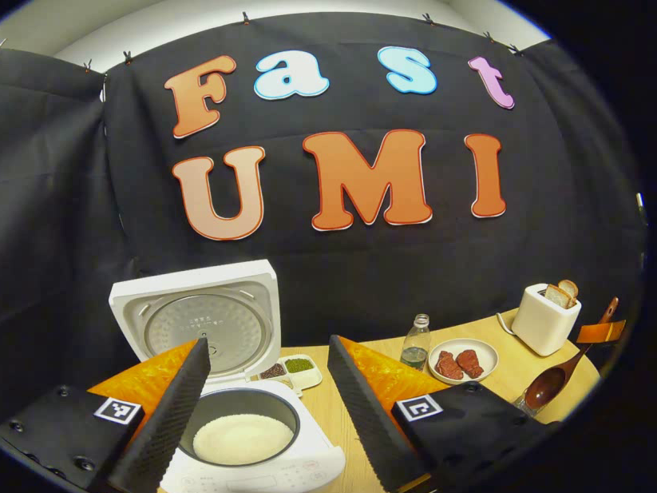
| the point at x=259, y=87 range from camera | 62.7 centimetres |
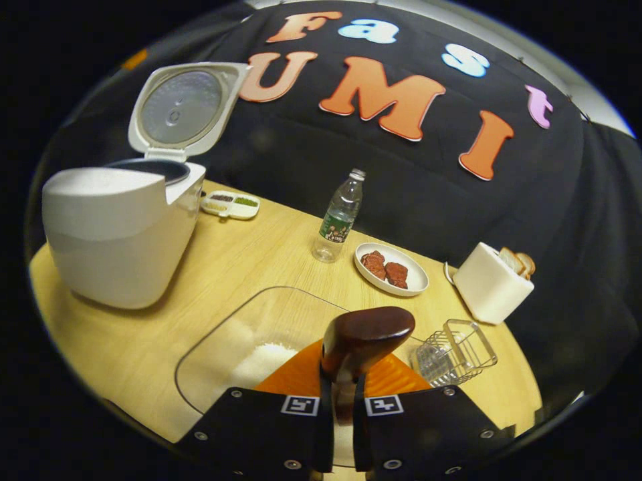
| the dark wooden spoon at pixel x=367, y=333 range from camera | 6.5 centimetres |
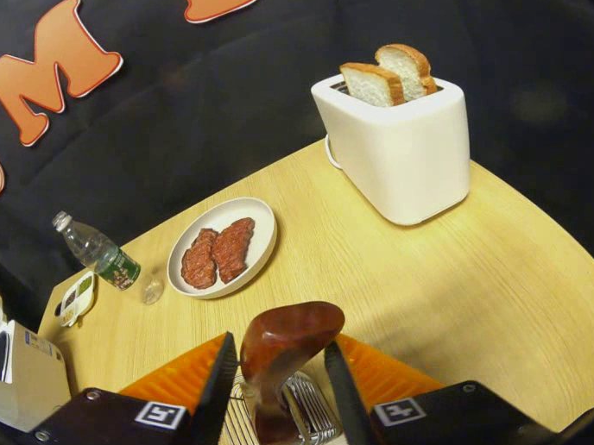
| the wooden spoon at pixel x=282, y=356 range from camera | 9.6 centimetres |
